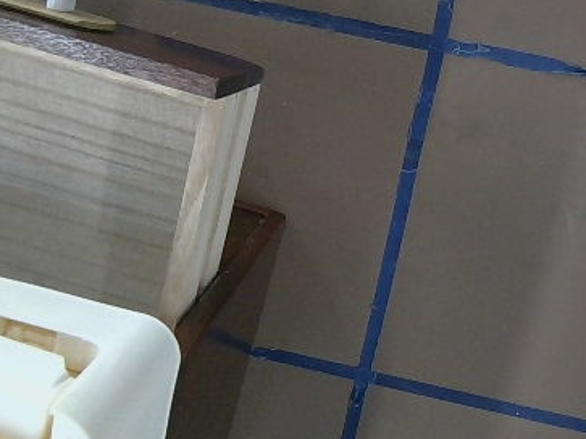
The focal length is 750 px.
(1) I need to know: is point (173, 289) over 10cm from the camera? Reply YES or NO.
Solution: YES
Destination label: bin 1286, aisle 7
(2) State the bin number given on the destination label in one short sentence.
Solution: The bin number is 1286.
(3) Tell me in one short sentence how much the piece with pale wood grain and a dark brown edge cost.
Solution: The photo can't show what it cost, so I can't tell.
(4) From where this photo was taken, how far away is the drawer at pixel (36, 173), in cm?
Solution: 39.9cm
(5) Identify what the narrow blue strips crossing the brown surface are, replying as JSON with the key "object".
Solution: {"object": "tape"}
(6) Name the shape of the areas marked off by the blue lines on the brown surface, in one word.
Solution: Rectangular
